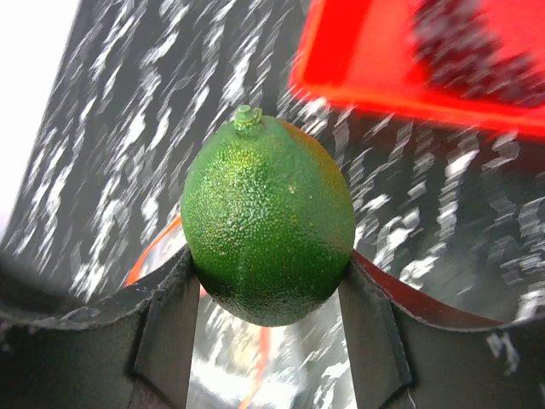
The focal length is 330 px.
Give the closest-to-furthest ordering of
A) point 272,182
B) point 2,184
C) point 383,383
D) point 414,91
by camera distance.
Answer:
point 383,383 → point 272,182 → point 414,91 → point 2,184

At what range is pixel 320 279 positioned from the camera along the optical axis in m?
0.113

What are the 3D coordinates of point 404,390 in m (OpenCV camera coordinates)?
(0.027, 0.038, 0.069)

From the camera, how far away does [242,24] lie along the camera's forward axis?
500 millimetres

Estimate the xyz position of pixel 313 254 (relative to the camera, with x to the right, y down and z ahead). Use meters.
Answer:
(0.012, 0.015, 0.107)

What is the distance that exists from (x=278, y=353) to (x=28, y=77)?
68.8 centimetres

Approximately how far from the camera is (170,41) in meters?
0.545

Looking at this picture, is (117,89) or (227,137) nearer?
(227,137)

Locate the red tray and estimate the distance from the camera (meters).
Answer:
(400,77), 0.406 meters

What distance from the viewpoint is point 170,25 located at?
0.549 m

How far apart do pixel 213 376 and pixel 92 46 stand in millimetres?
606

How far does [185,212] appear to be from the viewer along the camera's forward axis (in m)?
0.117

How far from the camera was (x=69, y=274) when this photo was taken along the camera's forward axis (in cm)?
57.0

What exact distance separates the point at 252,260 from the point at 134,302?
0.036 metres

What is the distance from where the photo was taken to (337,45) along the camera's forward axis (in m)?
0.428

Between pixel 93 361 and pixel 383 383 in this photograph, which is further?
pixel 383 383

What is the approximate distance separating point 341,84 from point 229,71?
17.5 centimetres

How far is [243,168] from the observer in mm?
102
